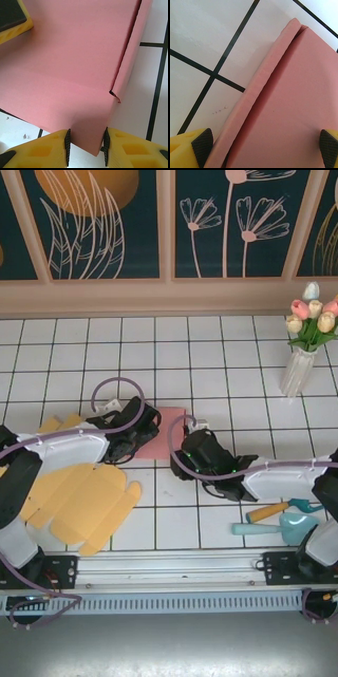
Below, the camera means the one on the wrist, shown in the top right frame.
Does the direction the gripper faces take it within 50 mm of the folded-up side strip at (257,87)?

Yes

